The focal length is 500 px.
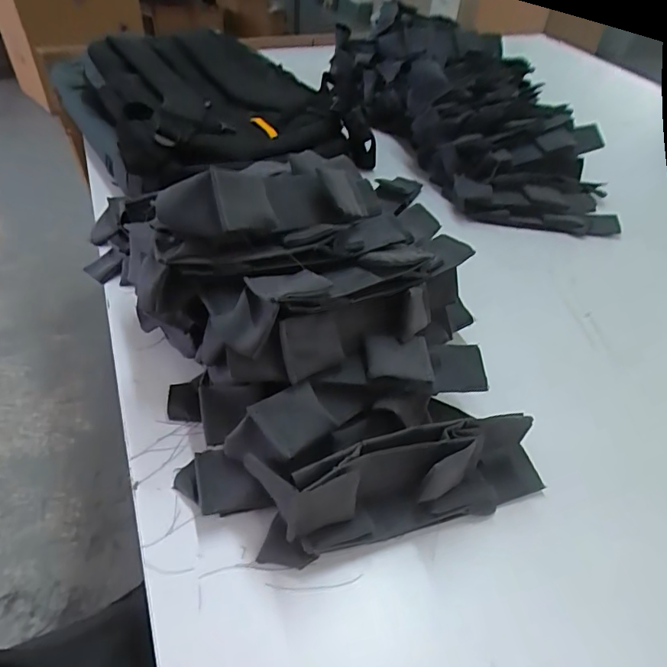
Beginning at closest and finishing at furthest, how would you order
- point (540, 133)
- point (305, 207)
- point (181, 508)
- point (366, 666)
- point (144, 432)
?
point (366, 666) < point (181, 508) < point (144, 432) < point (305, 207) < point (540, 133)

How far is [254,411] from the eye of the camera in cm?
34.5

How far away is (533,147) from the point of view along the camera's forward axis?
71.4 centimetres

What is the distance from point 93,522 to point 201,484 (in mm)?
989

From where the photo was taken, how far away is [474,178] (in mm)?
679

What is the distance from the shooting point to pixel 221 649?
302mm

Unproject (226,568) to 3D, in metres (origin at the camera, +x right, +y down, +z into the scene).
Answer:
(-0.073, 0.160, 0.336)

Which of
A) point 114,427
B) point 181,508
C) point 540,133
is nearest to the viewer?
point 181,508

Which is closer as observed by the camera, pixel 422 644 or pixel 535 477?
pixel 422 644

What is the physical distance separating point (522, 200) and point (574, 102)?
10.50 inches

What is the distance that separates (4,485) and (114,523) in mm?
319

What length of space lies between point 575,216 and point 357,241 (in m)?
0.429

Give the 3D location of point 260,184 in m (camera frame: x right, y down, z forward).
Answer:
(-0.056, -0.115, 0.380)

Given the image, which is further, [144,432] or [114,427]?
[114,427]

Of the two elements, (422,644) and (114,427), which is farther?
(114,427)

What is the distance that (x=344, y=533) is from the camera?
0.334 m

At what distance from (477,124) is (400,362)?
0.456m

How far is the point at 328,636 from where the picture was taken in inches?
12.29

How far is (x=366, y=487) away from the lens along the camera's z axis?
349 millimetres

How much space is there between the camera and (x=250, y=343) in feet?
1.122

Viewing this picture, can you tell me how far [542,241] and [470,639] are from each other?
505 millimetres

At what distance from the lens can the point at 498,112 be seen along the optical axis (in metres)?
0.710

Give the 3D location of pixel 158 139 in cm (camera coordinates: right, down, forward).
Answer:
(-21.8, -24.1, 61.3)
